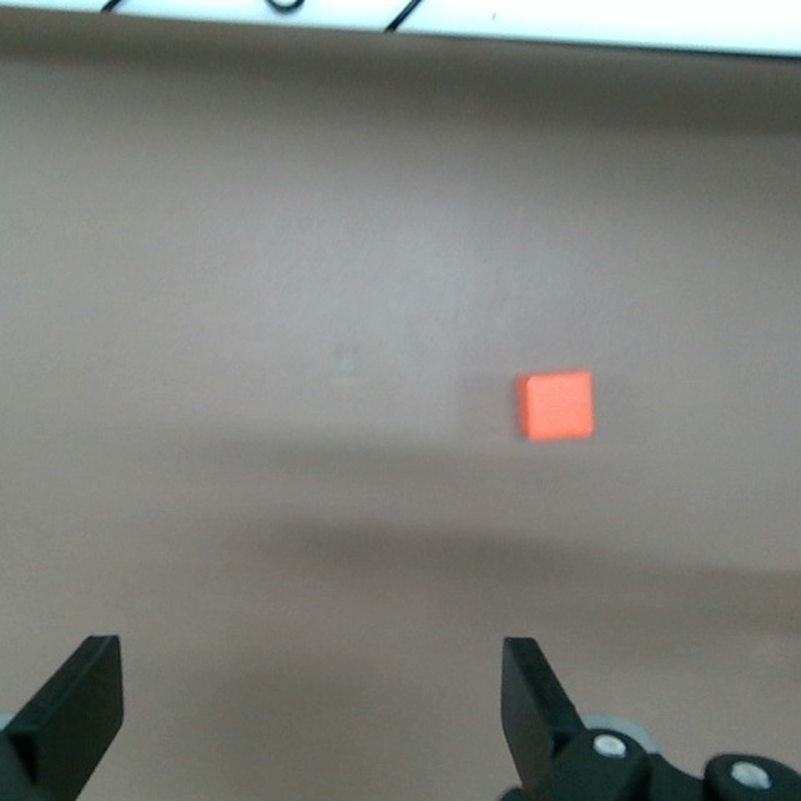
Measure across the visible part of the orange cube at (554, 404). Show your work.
True size ≈ 5.3 cm
Edge pixels: (553, 373), (556, 440)
Size in pixels = √((556 − 553)² + (440 − 373)²) = 67 px
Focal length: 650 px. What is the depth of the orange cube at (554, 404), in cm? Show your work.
Depth = focal length × true size ÷ size in pixels = 650 × 5.3 ÷ 67 = 51.4 cm
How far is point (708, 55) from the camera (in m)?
0.513
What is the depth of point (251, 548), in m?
0.586
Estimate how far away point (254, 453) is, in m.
0.575
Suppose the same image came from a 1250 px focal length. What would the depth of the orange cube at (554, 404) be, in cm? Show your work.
Depth = focal length × true size ÷ size in pixels = 1250 × 5.3 ÷ 67 = 98.9 cm
